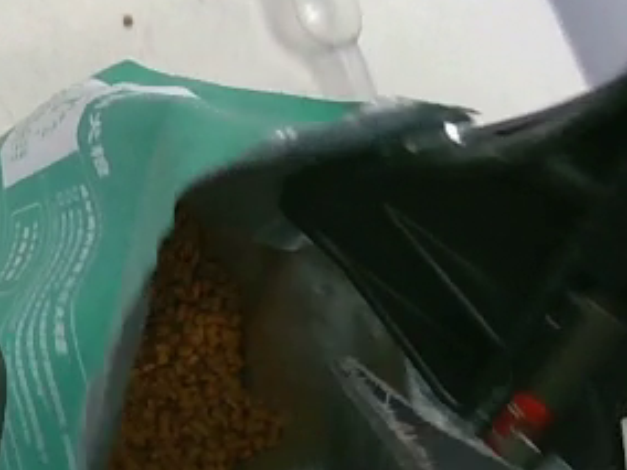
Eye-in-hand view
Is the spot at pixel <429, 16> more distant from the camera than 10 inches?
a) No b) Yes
b
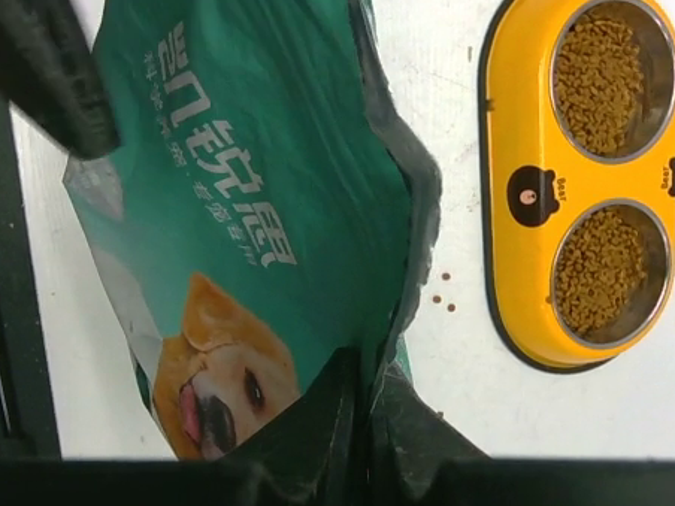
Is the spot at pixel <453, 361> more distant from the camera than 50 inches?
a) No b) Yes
a
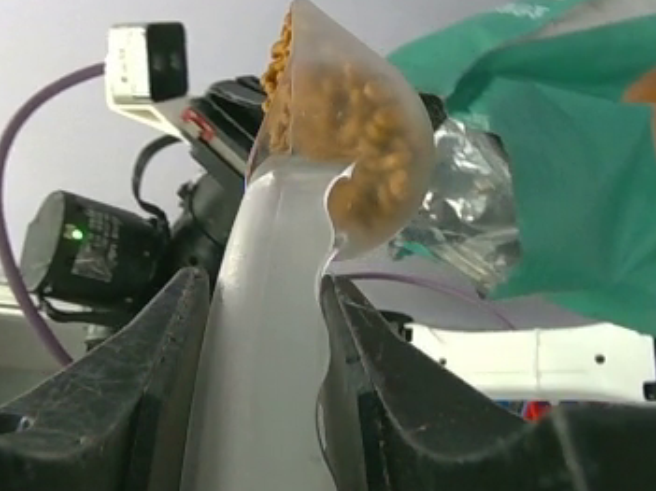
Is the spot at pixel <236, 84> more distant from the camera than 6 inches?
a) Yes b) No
a
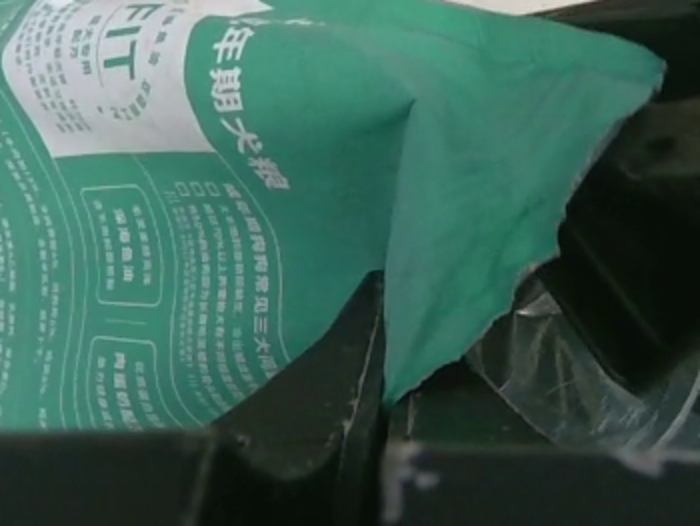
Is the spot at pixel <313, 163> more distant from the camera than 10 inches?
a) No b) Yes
a
